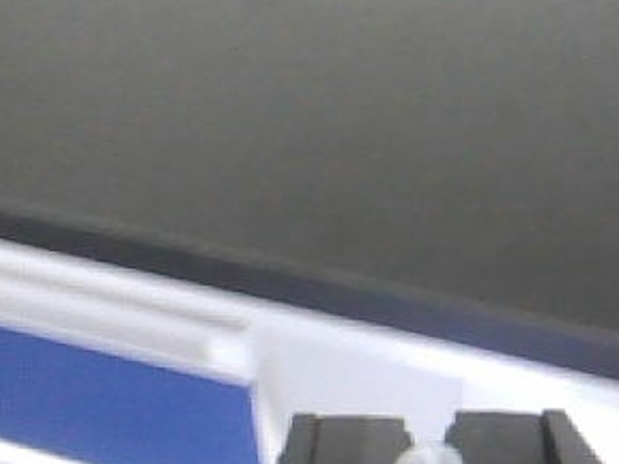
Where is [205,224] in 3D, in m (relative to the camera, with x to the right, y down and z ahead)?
(-0.042, -0.003, 0.442)

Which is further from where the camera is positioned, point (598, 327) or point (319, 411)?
point (319, 411)

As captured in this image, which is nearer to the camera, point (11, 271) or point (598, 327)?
point (598, 327)

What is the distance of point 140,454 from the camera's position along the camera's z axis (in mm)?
579

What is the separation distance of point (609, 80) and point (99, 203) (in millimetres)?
252

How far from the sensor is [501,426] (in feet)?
0.38

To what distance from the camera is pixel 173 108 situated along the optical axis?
0.52 m

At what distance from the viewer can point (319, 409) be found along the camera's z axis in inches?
18.81

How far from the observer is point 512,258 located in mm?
405

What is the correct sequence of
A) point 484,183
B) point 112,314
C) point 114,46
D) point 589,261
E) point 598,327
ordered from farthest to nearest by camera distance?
point 114,46
point 112,314
point 484,183
point 589,261
point 598,327

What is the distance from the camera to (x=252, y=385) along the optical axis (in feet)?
1.61

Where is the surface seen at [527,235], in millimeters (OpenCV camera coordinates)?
(87, 1, 417)

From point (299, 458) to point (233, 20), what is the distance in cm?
50.9

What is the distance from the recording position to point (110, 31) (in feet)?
1.95

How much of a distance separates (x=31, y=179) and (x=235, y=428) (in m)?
0.15

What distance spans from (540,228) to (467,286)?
4.7 cm

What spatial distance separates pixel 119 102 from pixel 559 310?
0.26 meters

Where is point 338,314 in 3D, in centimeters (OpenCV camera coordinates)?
(1.1, 3.3, 42.0)

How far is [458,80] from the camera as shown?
1.726 ft

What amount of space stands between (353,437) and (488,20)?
0.50m

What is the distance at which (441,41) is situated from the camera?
563mm

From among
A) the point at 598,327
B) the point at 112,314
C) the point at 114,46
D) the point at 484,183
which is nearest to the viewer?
the point at 598,327

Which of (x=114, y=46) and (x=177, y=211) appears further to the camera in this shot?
(x=114, y=46)
